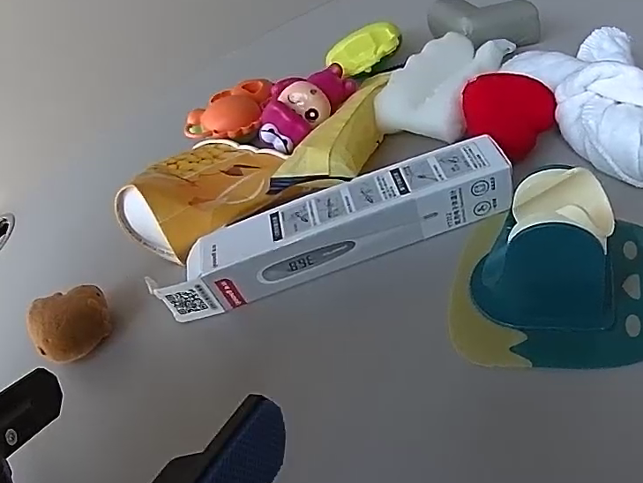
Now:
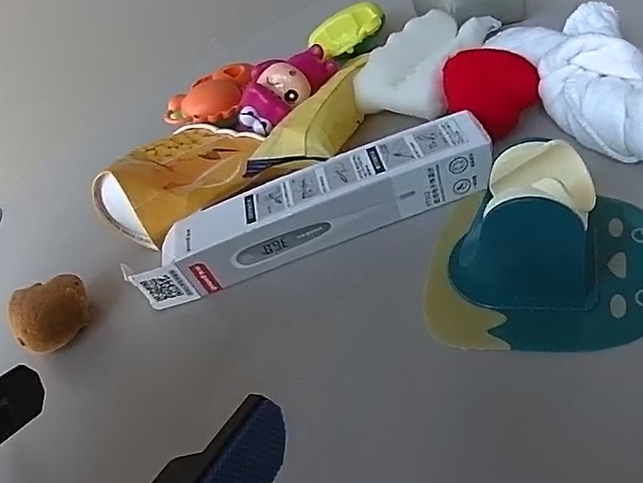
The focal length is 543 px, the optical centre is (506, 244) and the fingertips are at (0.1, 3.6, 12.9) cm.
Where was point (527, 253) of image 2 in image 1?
[548, 275]
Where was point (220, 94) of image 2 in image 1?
[239, 110]
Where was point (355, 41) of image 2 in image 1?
[372, 61]
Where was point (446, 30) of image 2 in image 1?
[464, 53]
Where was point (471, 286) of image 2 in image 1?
[493, 305]
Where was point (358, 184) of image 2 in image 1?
[383, 204]
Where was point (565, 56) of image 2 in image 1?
[582, 82]
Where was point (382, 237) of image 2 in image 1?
[405, 256]
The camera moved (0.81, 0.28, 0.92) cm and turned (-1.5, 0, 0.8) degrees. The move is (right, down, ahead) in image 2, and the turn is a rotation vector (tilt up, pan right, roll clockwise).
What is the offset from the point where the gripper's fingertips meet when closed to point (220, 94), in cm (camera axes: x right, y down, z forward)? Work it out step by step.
In image 1: (239, 110)
Lens distortion: too large to triangulate
Depth by eye ≈ 28.3 cm
Right of the camera ≈ -17.1 cm
Down from the camera ≈ -8.9 cm
From the fingertips = (right, down, depth) − fingertips = (-17.1, -8.9, 28.3) − (0.1, 3.6, 12.9) = (-17.2, -12.5, 15.4) cm
Between the fingers? no
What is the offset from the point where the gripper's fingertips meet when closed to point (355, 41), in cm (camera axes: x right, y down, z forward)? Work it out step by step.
In image 1: (372, 61)
Lens distortion: too large to triangulate
Depth by eye ≈ 31.4 cm
Right of the camera ≈ -9.5 cm
Down from the camera ≈ -12.7 cm
From the fingertips = (right, down, depth) − fingertips = (-9.5, -12.7, 31.4) − (0.1, 3.6, 12.9) = (-9.6, -16.3, 18.5) cm
Between the fingers? no
